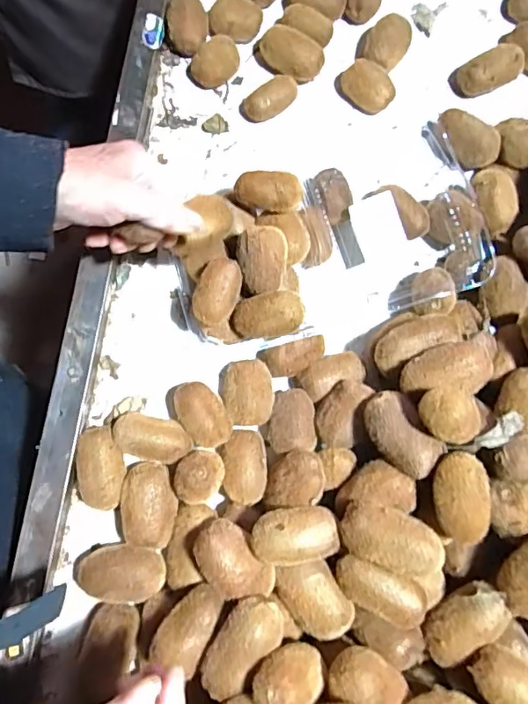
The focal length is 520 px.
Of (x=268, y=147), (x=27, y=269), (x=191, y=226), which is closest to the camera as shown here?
(x=191, y=226)

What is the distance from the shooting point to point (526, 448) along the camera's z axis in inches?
15.90

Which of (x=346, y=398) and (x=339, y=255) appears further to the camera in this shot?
(x=339, y=255)

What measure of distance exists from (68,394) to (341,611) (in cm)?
27.6

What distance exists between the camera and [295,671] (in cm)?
35.7

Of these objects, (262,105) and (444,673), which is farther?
(262,105)

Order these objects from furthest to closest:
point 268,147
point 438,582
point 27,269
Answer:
point 27,269, point 268,147, point 438,582

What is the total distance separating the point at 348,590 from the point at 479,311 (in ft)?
0.911

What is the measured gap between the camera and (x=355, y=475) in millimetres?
438

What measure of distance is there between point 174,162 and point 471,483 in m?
0.404

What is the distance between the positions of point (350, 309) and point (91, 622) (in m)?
0.361

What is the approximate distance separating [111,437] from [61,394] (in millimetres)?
58

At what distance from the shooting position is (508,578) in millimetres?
395

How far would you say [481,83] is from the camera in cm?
58.6

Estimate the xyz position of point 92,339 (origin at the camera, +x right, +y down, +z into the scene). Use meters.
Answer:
(-0.151, -0.012, 0.449)

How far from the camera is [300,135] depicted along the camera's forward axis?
0.561m

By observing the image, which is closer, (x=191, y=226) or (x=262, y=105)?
(x=191, y=226)

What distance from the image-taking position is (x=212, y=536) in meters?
0.400

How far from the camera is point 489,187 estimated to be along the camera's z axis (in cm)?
51.0

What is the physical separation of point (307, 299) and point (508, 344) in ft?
0.600

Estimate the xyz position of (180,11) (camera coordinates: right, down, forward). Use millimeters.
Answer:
(-89, -363, 531)

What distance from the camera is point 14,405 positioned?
517 mm

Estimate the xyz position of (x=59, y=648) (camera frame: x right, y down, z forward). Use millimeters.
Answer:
(-173, 248, 438)
